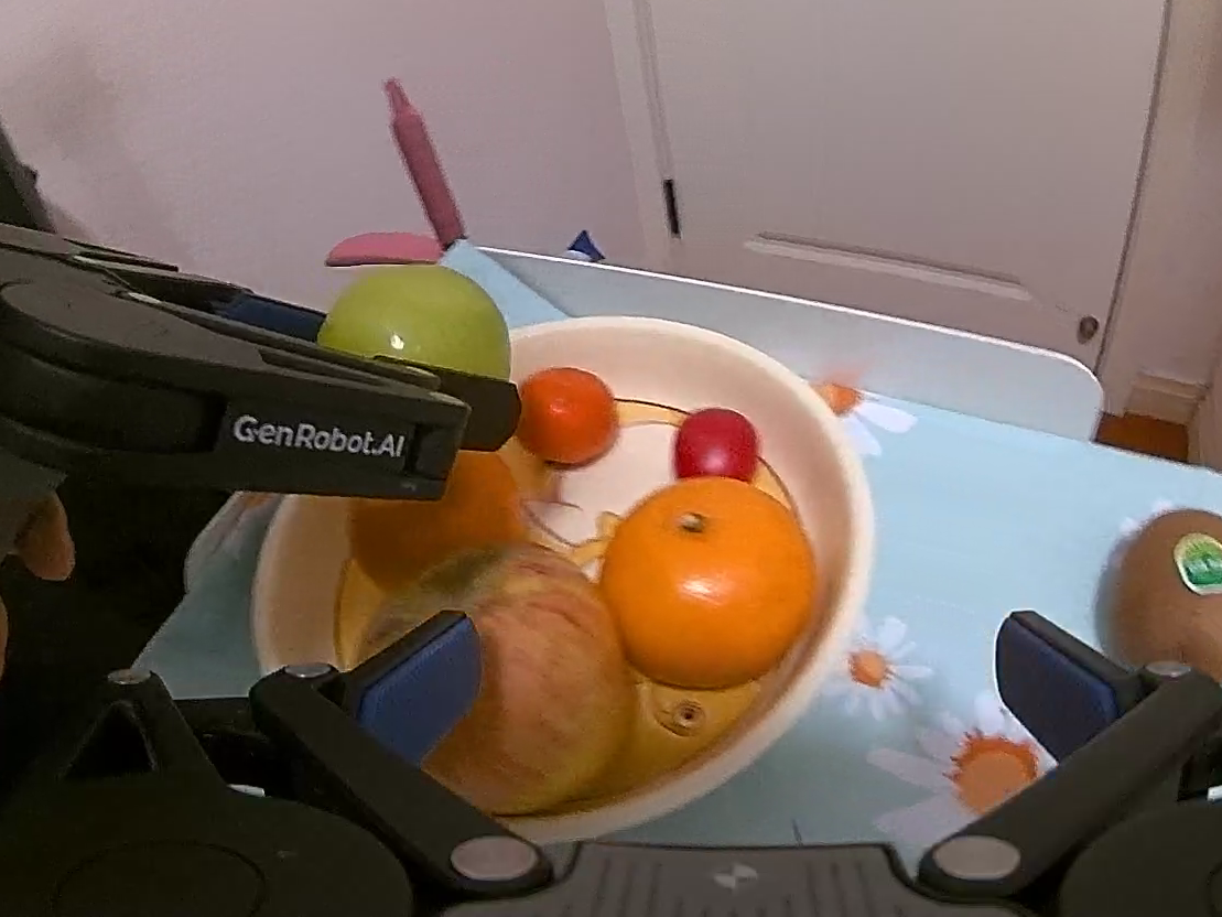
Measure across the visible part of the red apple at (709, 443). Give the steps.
Actual size ≈ 2.8 cm
Edge pixels: (675, 441), (758, 446)
Size in pixels = √((758 − 675)² + (446 − 441)²) = 83 px
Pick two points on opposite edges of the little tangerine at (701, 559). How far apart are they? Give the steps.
Actual size ≈ 5.8 cm
Edge pixels: (672, 485), (750, 680)
Size in pixels = √((750 − 672)² + (680 − 485)²) = 210 px
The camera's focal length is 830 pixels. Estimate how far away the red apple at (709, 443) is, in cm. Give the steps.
Depth = focal length × actual size / size in pixels = 830 × 2.8 / 83 = 28.0 cm
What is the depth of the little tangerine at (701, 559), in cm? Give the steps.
Depth = focal length × actual size / size in pixels = 830 × 5.8 / 210 = 22.9 cm
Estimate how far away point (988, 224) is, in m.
1.206
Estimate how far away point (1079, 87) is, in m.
0.990
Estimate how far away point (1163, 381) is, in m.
1.262
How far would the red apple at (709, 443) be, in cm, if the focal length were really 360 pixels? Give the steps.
Depth = focal length × actual size / size in pixels = 360 × 2.8 / 83 = 12.1 cm
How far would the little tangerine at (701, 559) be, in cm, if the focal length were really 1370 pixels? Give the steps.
Depth = focal length × actual size / size in pixels = 1370 × 5.8 / 210 = 37.8 cm
